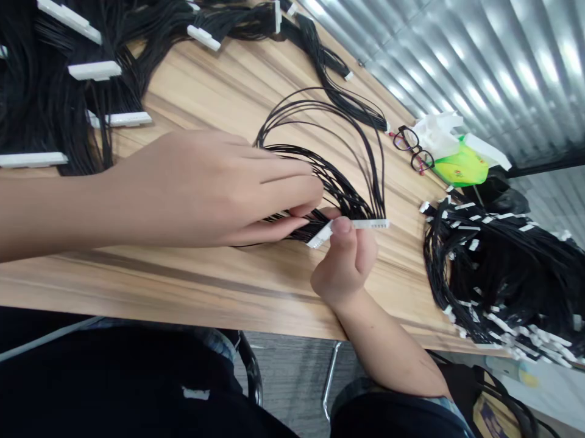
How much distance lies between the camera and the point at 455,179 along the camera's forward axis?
0.461 metres

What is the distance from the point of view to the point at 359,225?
0.140 meters

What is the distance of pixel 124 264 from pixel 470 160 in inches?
23.96

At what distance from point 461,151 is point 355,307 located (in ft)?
1.512

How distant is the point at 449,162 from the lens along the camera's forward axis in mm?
425

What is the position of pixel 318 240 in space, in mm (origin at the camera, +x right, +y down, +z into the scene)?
(18, 21, 139)

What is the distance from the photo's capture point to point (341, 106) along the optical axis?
0.313 meters

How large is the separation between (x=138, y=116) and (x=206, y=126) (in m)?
0.058

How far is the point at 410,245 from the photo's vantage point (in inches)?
14.33

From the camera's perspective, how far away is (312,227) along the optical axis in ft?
0.486

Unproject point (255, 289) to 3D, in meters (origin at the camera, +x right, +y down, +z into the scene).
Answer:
(-0.038, 0.095, 0.194)

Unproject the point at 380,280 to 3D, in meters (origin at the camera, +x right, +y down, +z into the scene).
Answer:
(0.133, 0.123, 0.301)

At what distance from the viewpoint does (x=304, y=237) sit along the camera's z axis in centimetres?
14.4

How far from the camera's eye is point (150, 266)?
15.2 cm

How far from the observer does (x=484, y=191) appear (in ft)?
1.684

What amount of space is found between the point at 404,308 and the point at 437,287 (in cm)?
10.3
